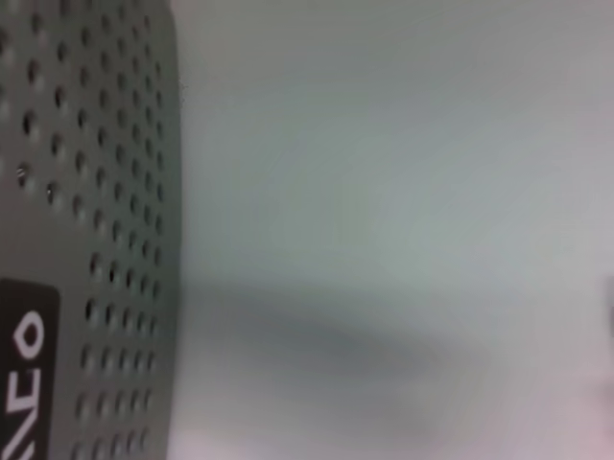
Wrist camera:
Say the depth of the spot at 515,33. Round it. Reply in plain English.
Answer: 0.22m, roughly.
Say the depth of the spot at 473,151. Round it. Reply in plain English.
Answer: 0.21m, roughly.
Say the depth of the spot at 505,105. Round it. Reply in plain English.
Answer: 0.21m, roughly.
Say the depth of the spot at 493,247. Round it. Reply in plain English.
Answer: 0.20m, roughly.
